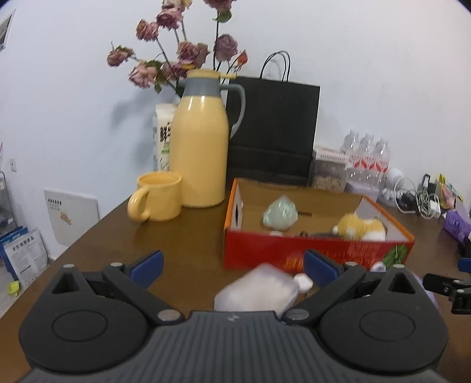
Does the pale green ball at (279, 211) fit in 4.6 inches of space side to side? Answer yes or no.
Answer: Yes
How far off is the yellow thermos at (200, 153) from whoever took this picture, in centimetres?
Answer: 46.6 centimetres
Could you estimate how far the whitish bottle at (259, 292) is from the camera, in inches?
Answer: 8.8 inches
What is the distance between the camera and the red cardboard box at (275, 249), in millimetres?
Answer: 292 millimetres
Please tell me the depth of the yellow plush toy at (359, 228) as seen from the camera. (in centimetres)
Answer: 37.0 centimetres
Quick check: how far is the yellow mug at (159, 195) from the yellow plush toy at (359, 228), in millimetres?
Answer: 393 millimetres
